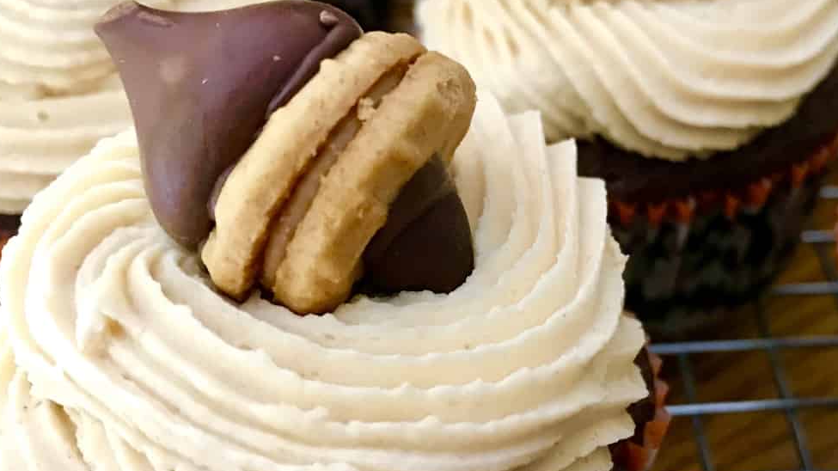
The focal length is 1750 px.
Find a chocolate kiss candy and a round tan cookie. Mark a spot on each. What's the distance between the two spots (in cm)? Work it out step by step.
Chocolate kiss candy: at (212, 91), depth: about 15.1 cm
Round tan cookie: at (333, 169), depth: about 15.0 cm
Gap in the image plane: about 1.2 cm
Depth gap = 15.1 - 15.0 = 0.1 cm
Straight-line distance = sqrt(gap in the image plane^2 + depth gap^2) = sqrt(1.2^2 + 0.1^2) = 1.2 cm
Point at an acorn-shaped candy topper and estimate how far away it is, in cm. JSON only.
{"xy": [297, 150], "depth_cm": 15.0}
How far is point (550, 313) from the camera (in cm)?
16.1
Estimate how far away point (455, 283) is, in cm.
16.3
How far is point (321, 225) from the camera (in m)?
0.151
